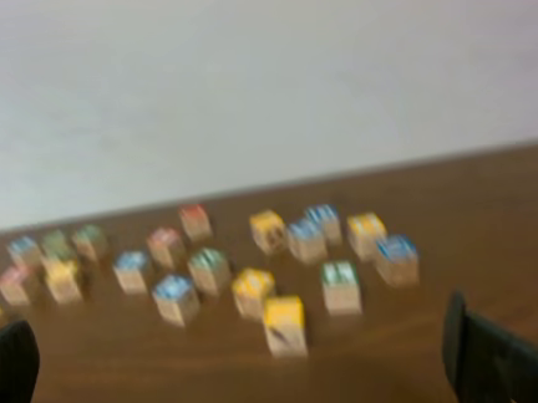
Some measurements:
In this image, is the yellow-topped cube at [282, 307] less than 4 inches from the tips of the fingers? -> Nope.
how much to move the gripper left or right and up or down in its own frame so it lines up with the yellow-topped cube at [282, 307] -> Right: 1.6 inches, down: 5.7 inches.
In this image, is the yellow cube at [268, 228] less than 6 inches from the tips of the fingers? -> Nope.
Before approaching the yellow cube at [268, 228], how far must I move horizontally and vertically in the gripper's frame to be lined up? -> Right: 1.5 inches, down: 5.6 inches.
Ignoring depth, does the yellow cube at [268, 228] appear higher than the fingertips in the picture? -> Yep.
